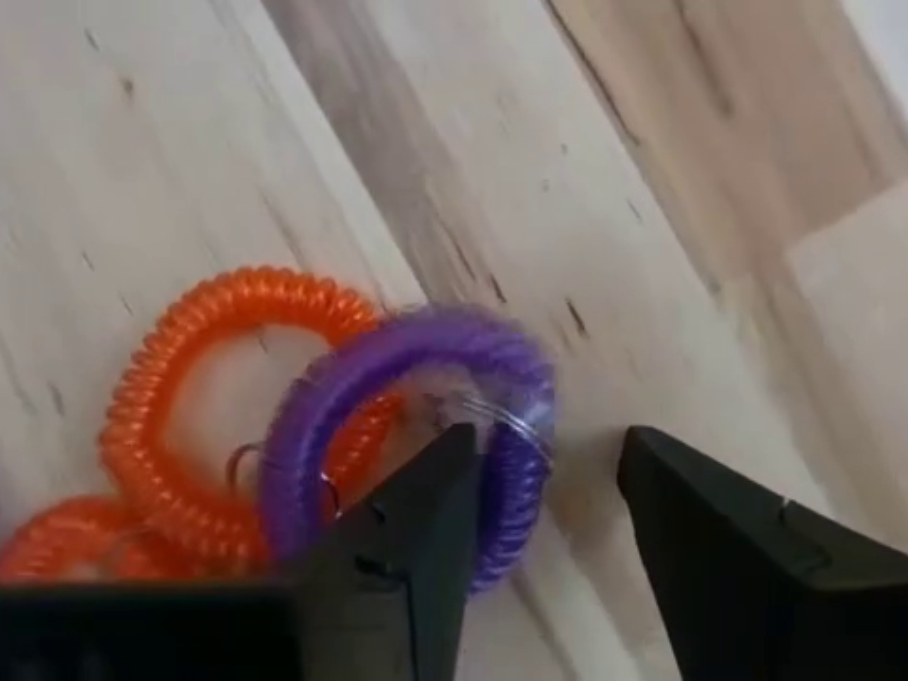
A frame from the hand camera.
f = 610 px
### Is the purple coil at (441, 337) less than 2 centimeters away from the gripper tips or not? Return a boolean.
False

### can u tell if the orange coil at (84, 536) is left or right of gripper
left

